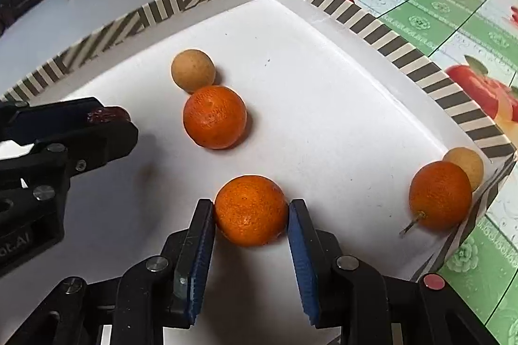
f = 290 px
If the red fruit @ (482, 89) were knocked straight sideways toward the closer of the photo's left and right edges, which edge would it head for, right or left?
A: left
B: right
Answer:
B
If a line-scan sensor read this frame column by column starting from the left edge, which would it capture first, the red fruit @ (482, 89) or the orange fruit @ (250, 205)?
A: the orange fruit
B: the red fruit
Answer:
A
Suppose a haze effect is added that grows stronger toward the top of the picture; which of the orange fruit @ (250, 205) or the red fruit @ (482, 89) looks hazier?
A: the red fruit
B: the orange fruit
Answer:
A
